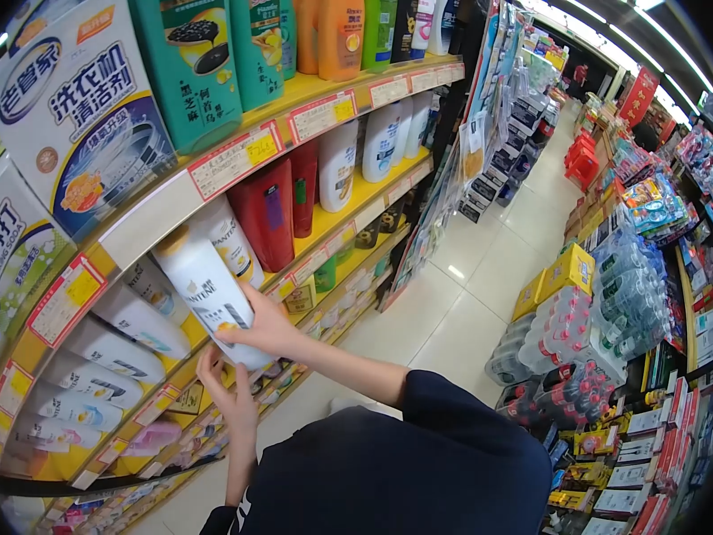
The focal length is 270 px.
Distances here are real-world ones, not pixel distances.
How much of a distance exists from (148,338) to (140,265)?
9.3cm

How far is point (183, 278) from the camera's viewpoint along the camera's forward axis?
23.3 cm

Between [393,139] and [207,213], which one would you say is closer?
[207,213]

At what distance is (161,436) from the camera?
385mm

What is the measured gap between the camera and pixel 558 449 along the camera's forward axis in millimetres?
781

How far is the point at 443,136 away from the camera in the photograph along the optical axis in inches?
24.26

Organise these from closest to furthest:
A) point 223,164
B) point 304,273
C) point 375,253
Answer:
point 223,164, point 304,273, point 375,253

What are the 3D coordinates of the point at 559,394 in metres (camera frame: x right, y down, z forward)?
(0.886, 0.537, 0.837)

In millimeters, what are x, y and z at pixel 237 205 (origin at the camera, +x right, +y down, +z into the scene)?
(-134, -71, 283)

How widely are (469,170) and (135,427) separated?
35.56 inches

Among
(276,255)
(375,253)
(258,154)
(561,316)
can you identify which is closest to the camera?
(258,154)

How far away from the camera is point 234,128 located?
7.87 inches

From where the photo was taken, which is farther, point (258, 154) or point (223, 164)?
point (258, 154)

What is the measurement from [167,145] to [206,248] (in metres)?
0.119

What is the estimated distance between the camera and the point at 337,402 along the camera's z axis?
1253 mm

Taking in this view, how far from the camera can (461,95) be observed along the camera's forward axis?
0.493m

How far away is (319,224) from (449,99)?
41.6cm

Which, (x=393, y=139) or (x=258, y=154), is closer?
(x=258, y=154)

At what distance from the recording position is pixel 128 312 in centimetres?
21.6

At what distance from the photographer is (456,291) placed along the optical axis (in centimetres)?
164.2

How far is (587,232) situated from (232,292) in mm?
2329

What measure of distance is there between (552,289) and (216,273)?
1.515 metres

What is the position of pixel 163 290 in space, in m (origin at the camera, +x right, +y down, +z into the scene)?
(-0.269, 0.031, 0.312)
